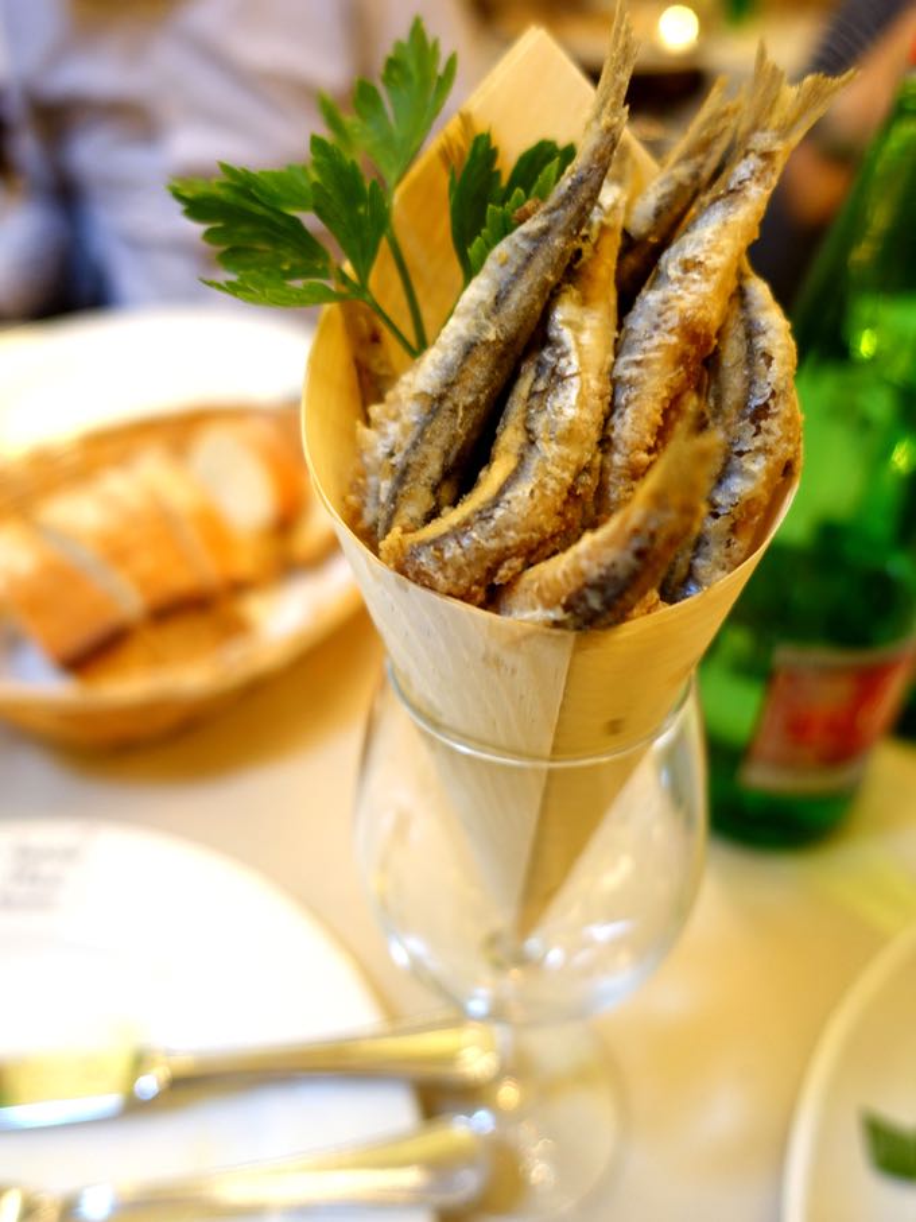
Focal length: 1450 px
the parsley sprig at pixel <361, 196>, width
No need to be exact.
Answer:
6 centimetres.
Find the distance between the fried fish fillet at pixel <698, 280> and the camera. No need to be exact.
Answer:
27 centimetres.
Could you tell me how long the knife handle at pixel <353, 1056> is in the real world? No need to be exact.
Answer:
10 centimetres.
Is it the parsley sprig at pixel <361, 196> or the knife handle at pixel <353, 1056> that's closer to the camera?
Answer:
The parsley sprig.
